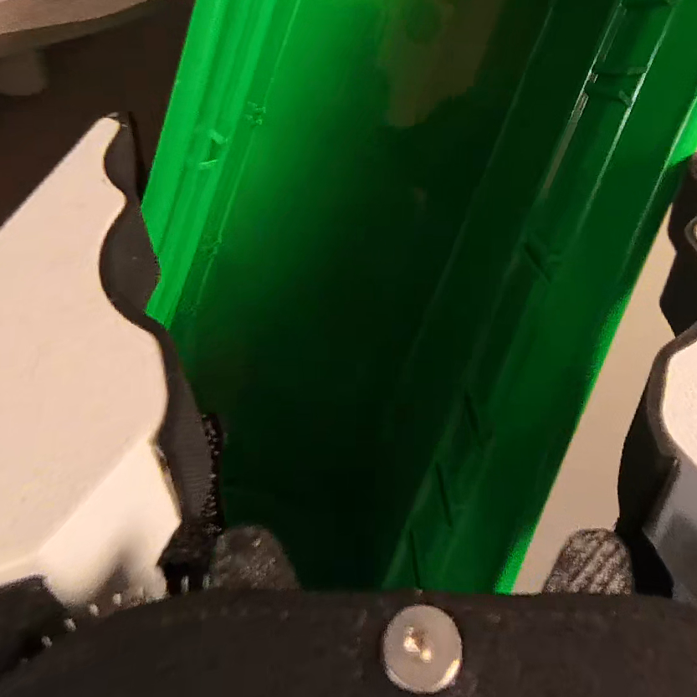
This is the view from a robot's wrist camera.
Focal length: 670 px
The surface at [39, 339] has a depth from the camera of 3 in.
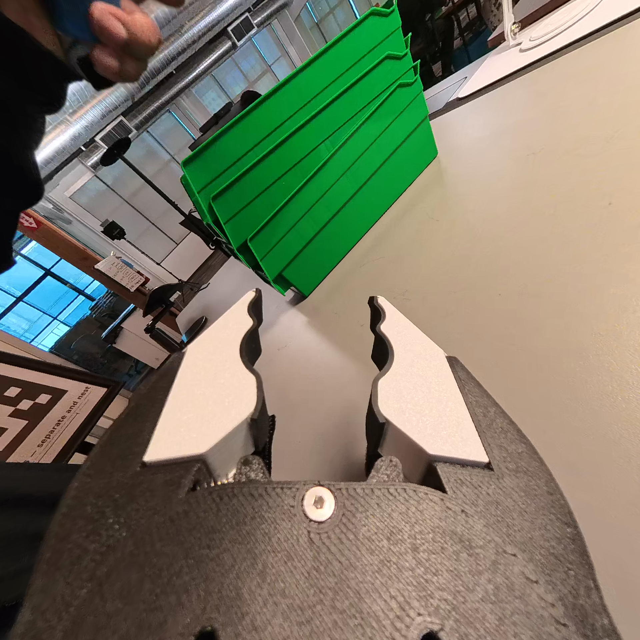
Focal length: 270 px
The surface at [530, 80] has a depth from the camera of 13 in.
